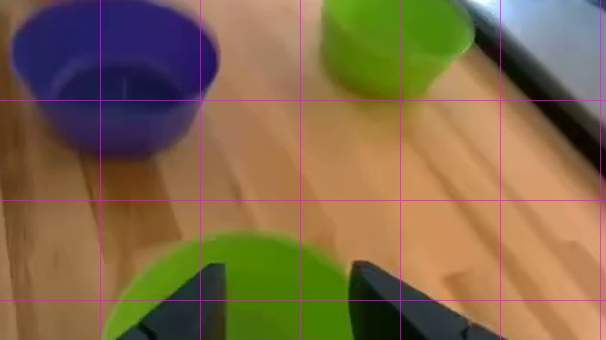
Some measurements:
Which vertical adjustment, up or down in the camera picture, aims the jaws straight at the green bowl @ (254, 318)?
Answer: Down
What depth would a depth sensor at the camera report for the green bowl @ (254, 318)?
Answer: 23.6 centimetres
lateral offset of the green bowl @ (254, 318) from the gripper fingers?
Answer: 0.7 centimetres left
